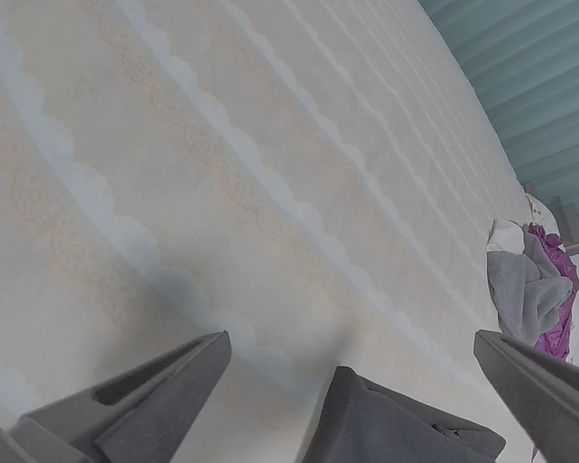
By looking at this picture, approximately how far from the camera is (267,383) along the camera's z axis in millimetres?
124

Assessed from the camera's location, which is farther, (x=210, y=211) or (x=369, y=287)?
(x=369, y=287)

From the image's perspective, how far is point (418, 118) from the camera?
0.312 meters

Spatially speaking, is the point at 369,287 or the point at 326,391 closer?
the point at 326,391

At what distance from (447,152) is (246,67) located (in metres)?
0.332

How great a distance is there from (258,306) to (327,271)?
0.050 meters

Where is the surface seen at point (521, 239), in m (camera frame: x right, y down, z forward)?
(0.421, 0.024, 0.373)

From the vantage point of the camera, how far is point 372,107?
0.800ft

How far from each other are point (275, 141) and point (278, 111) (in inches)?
1.00

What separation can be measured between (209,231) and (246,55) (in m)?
0.126

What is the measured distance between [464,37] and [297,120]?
1388mm

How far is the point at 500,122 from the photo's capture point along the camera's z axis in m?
1.053

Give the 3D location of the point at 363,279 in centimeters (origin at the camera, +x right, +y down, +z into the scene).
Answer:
(5.0, 3.4, 17.8)

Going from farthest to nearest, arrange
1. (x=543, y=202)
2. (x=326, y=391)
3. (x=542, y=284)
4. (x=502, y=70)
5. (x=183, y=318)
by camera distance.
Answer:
(x=543, y=202), (x=502, y=70), (x=542, y=284), (x=326, y=391), (x=183, y=318)

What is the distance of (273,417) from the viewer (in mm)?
120

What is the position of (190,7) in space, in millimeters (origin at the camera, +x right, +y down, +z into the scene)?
(-76, -147, 145)

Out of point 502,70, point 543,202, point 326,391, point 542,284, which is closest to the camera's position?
point 326,391

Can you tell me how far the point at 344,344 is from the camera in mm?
156

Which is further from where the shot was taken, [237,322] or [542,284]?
[542,284]

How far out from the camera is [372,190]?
0.686 feet

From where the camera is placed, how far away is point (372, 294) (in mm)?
179

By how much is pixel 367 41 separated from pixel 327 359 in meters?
0.357

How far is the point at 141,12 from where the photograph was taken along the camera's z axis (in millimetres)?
125
